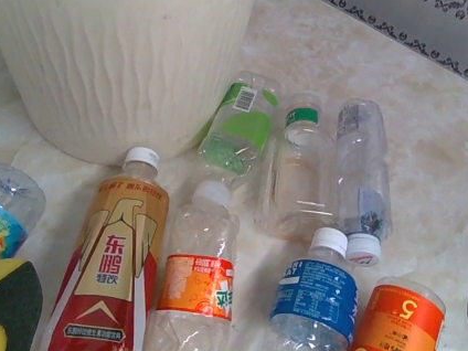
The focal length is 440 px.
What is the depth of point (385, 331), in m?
0.319
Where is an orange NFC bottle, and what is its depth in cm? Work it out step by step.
Position in the image: (394, 348)
Endpoints: (358, 328), (435, 347)
Size in pixels = √((435 − 358)² + (347 − 328)²) = 79 px
Real size ≈ 5.6 cm
Distance from the camera = focal length × real size / size in pixels = 440 × 5.6 / 79 = 31.2 cm
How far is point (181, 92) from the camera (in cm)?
36.6
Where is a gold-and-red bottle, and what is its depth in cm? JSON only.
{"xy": [93, 340], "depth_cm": 27.4}
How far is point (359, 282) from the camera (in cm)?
39.9
